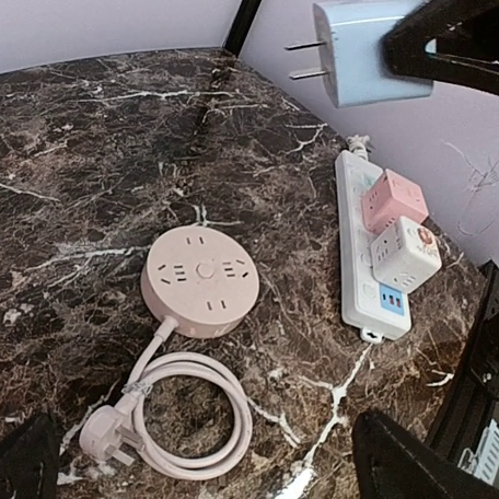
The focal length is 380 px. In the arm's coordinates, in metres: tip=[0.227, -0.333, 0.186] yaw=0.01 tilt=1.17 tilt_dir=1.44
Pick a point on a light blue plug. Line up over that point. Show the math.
Light blue plug: at (354, 25)
Spot straight below the gripper: (130, 480)
Offset right in the picture ≈ 0.027 m
Offset up in the picture ≈ 0.106 m
Picture right, in the arm's axes = (cos(yaw), sin(yaw)) = (cos(0.01), sin(0.01)) = (1.000, 0.010)
Picture up, in the arm's axes = (-sin(yaw), cos(yaw)) = (-0.010, 1.000)
Move = offset right × picture right + offset up × picture up = 0.027 × (1.000, 0.010) + 0.106 × (-0.010, 1.000) = (0.026, 0.106) m
Target = tip + move = (0.227, -0.333) + (0.026, 0.106) = (0.253, -0.227) m
Length of the move = √(0.026² + 0.106²) = 0.109 m
Lined up before the move (within 0.02 m)? 0.109 ≥ 0.02, so no
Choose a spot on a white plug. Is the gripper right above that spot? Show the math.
White plug: at (404, 252)
Spot straight below the gripper: (130, 480)
Offset right in the picture ≈ 0.236 m
Offset up in the picture ≈ 0.193 m
Picture right, in the arm's axes = (cos(yaw), sin(yaw)) = (cos(0.01), sin(0.01)) = (1.000, 0.010)
Picture up, in the arm's axes = (-sin(yaw), cos(yaw)) = (-0.010, 1.000)
Move = offset right × picture right + offset up × picture up = 0.236 × (1.000, 0.010) + 0.193 × (-0.010, 1.000) = (0.234, 0.195) m
Target = tip + move = (0.227, -0.333) + (0.234, 0.195) = (0.461, -0.138) m
Length of the move = √(0.234² + 0.195²) = 0.305 m
Lined up (within 0.02 m)? 0.305 ≥ 0.02, so no
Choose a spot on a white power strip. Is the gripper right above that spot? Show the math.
White power strip: at (375, 308)
Spot straight below the gripper: (130, 480)
Offset right in the picture ≈ 0.228 m
Offset up in the picture ≈ 0.159 m
Picture right, in the arm's axes = (cos(yaw), sin(yaw)) = (cos(0.01), sin(0.01)) = (1.000, 0.010)
Picture up, in the arm's axes = (-sin(yaw), cos(yaw)) = (-0.010, 1.000)
Move = offset right × picture right + offset up × picture up = 0.228 × (1.000, 0.010) + 0.159 × (-0.010, 1.000) = (0.226, 0.161) m
Target = tip + move = (0.227, -0.333) + (0.226, 0.161) = (0.453, -0.172) m
Length of the move = √(0.226² + 0.161²) = 0.277 m
Lined up (within 0.02 m)? 0.277 ≥ 0.02, so no
